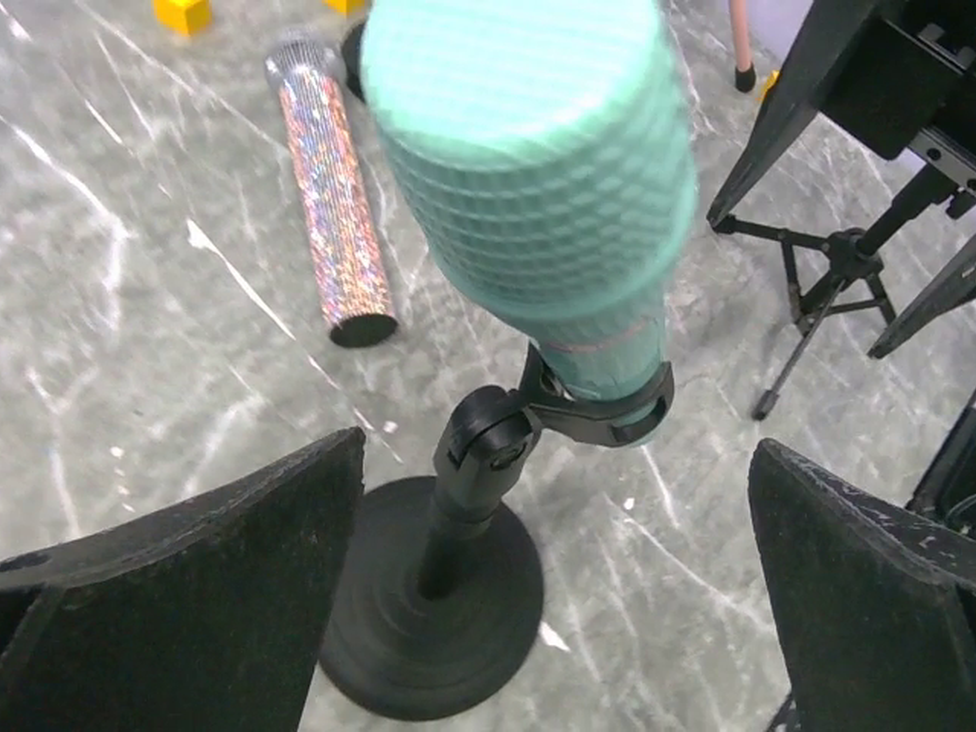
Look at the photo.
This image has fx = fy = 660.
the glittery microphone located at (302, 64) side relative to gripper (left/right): left
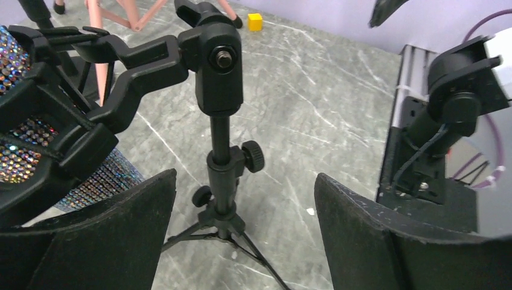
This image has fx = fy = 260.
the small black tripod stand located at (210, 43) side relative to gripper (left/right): left
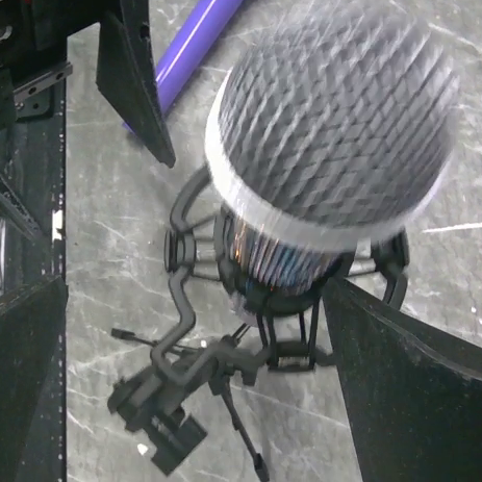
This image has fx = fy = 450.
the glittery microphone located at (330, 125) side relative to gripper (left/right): right
